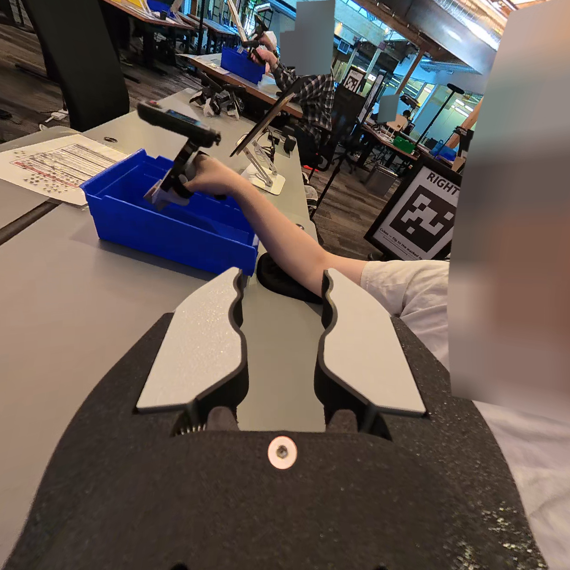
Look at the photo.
point [288, 161] z-depth ... 1312 mm
farther target (point [318, 147], point [384, 455]) ... Point [318, 147]
line length point [213, 395] to point [29, 42] ... 4872 mm
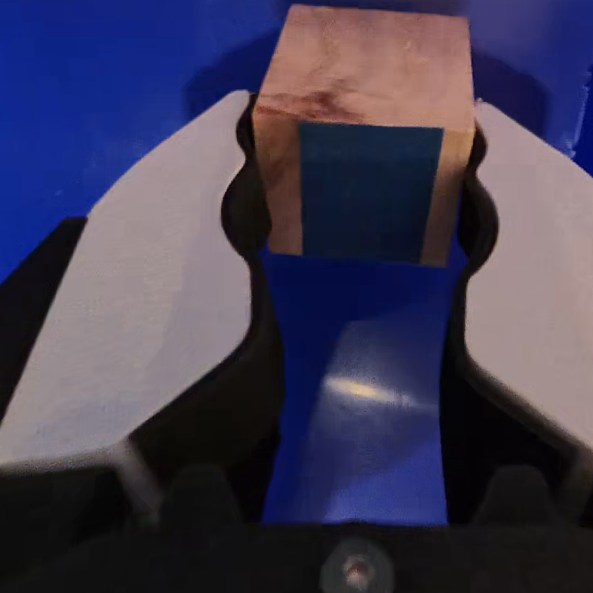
point [72, 26] z-depth ... 172 mm
farther target (point [152, 81], point [106, 236]) ... Point [152, 81]
line length point [190, 364] to point [72, 26] ... 141 mm
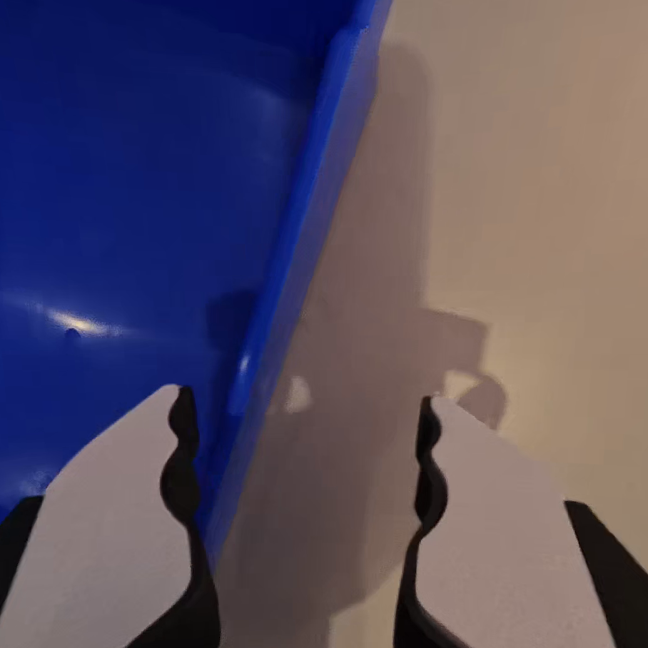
point [597, 218] z-depth ... 193 mm
farther target (point [36, 618], point [214, 20]) ... Point [214, 20]
line length point [159, 372] to point [142, 103] ... 104 mm
